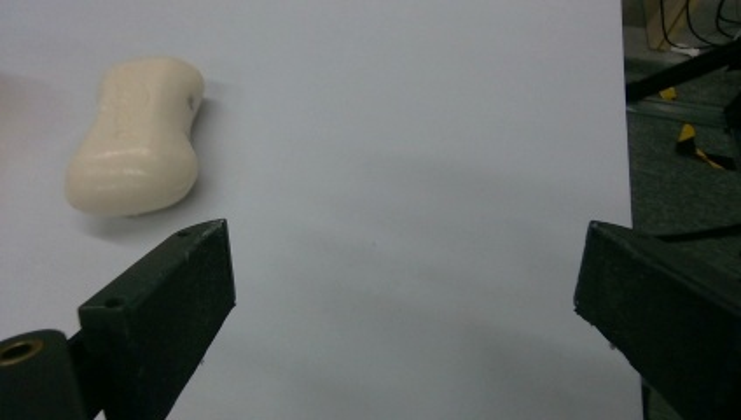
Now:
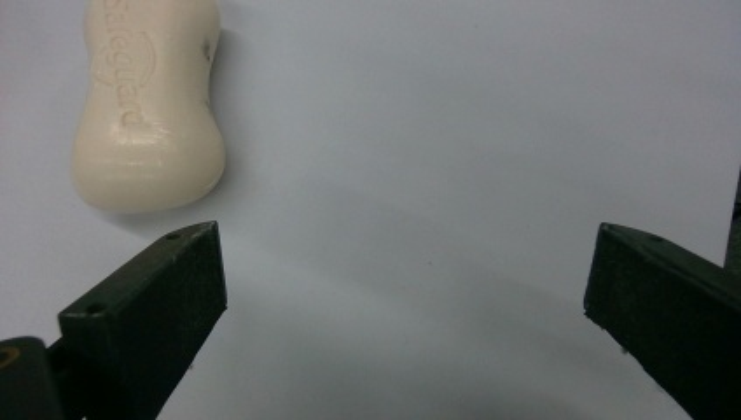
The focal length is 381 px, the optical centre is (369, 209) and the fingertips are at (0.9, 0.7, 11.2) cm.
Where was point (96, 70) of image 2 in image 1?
[101, 107]
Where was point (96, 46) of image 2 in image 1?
[105, 94]
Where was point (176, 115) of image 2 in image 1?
[159, 134]
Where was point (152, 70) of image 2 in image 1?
[145, 106]
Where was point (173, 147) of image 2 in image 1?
[154, 155]
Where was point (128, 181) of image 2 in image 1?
[113, 181]
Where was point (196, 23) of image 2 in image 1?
[184, 81]
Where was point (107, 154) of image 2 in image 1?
[99, 161]
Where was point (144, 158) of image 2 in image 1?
[129, 163]
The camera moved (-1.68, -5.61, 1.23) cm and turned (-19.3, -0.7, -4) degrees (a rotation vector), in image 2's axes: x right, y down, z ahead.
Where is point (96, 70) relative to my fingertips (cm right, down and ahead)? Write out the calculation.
In image 1: (101, 107)
Lens distortion: small
Without the rotation = (101, 107) rotated by (19.3, 0.7, 4) degrees = (75, -72)
Parallax in y = -72 − 70 = -142 px
Pixels from centre = -72 − 209 = -281 px
Depth = (focal length × move down − pixels from centre × move ahead) / parallax = (381 × (-5.61) − (-281) × 1.23) / (-142) = (-2137.41 − (-345.63)) / (-142) = -1791.78 / (-142) = 12.6 cm
Right of the camera = (x − centre x) × depth / focal length = (96 − 369) × 12.6 / 381 = -9.0 cm
Down from the camera = (y − centre y) × depth / focal length = (70 − 209) × 12.6 / 381 = -4.6 cm
From the fingertips = (right, down, depth) − fingertips = (-9.0, -4.6, 12.6) − (0.9, 0.7, 11.2) = (-9.9, -5.3, 1.4) cm
Between the fingers? no
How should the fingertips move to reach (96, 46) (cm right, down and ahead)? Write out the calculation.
In image 1: (105, 94)
Lens distortion: small
Without the rotation = (105, 94) rotated by (19.3, 0.7, 4) degrees = (77, -90)
Parallax in y = -90 − 46 = -136 px
Pixels from centre = -90 − 209 = -299 px
Depth = (focal length × move down − pixels from centre × move ahead) / parallax = (381 × (-5.61) − (-299) × 1.23) / (-136) = (-2137.41 − (-367.77)) / (-136) = -1769.64 / (-136) = 13.0 cm
Right of the camera = (x − centre x) × depth / focal length = (96 − 369) × 13.0 / 381 = -9.3 cm
Down from the camera = (y − centre y) × depth / focal length = (46 − 209) × 13.0 / 381 = -5.6 cm
From the fingertips = (right, down, depth) − fingertips = (-9.3, -5.6, 13.0) − (0.9, 0.7, 11.2) = (-10.2, -6.3, 1.8) cm
Between the fingers? no
